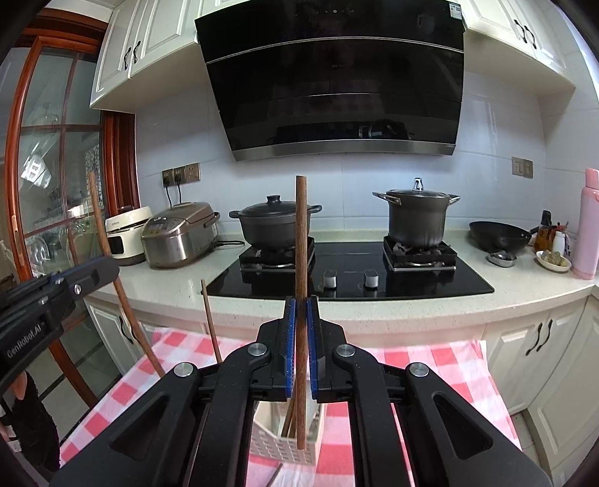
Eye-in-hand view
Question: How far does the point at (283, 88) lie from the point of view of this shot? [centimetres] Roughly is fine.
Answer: About 68 cm from the camera.

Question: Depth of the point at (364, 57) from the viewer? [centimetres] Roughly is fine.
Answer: 56 cm or so.

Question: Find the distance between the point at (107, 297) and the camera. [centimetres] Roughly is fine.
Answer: That's 62 cm.

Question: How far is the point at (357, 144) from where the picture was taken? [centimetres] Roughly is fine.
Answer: Roughly 81 cm.

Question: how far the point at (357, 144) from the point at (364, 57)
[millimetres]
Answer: Looks like 337 mm.

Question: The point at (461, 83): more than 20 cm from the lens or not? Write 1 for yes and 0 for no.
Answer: 1

